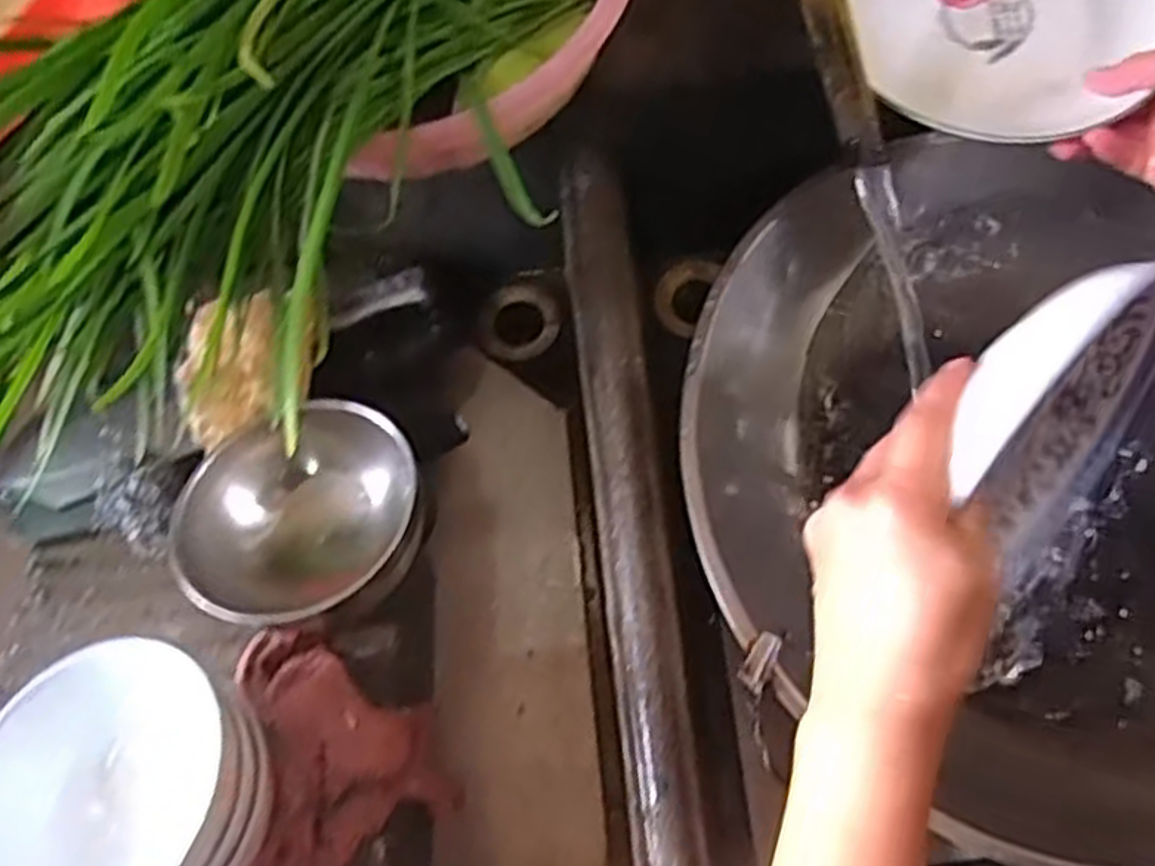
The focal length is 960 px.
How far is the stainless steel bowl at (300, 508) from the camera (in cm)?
47.8
